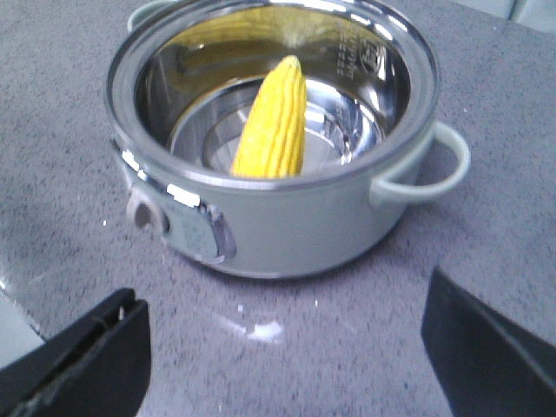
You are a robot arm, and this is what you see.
Input: How much farther forward along the gripper's axis is the pot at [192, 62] than the fingertips?
Output: 0.301 m
Input: How much up-down offset separates the pot from the TCP's approach line in the tool frame?
Output: 0.050 m up
Input: am i left of the pot
True or false?
Output: false
